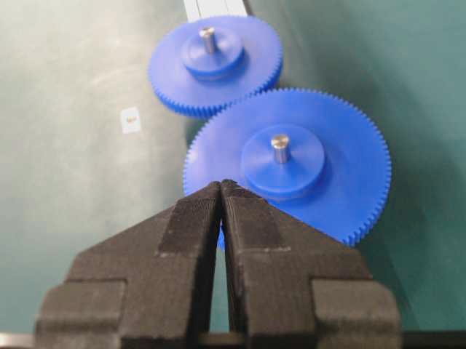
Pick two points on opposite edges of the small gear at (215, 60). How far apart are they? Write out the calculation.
Real size ≈ 11.8 cm
Endpoints: (154, 90), (275, 32)
Size in pixels = √((275 - 154)² + (90 - 32)²) = 134 px
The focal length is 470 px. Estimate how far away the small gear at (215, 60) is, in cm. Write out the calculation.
Distance = focal length × real size / size in pixels = 470 × 11.8 / 134 = 41.4 cm
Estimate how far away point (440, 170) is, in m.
0.37
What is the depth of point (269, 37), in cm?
41.3
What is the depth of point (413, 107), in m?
0.41
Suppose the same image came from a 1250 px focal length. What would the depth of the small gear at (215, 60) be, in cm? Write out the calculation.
Distance = focal length × real size / size in pixels = 1250 × 11.8 / 134 = 110.1 cm
